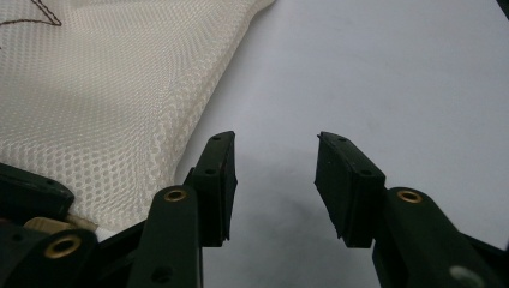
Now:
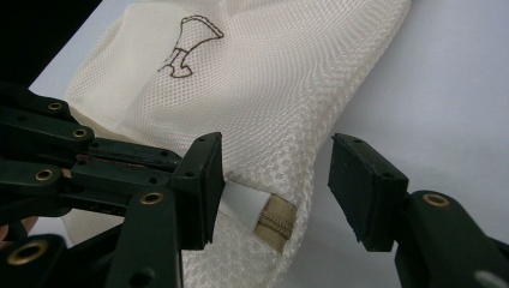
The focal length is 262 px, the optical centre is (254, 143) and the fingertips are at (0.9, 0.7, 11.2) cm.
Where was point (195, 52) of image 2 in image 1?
[12, 27]
